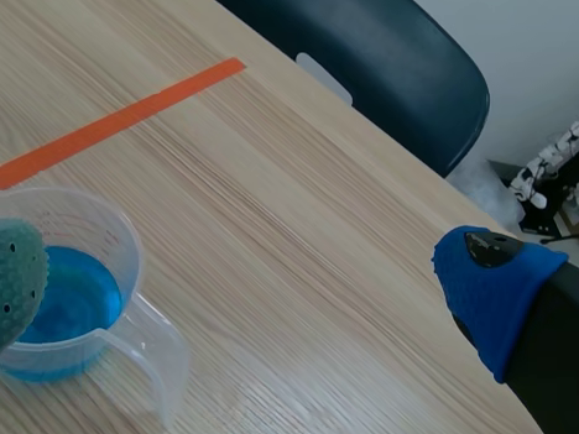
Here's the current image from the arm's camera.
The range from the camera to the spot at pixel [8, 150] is thirty-six centimetres.
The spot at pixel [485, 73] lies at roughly one hundred thirty-eight centimetres from the camera.
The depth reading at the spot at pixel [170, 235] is thirty-seven centimetres.
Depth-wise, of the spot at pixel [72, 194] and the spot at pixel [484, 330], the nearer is the spot at pixel [484, 330].
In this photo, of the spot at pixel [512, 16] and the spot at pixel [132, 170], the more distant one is the spot at pixel [512, 16].
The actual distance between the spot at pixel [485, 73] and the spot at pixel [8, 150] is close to one hundred thirty-two centimetres.
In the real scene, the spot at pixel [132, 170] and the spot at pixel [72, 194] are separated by thirteen centimetres, point to point.
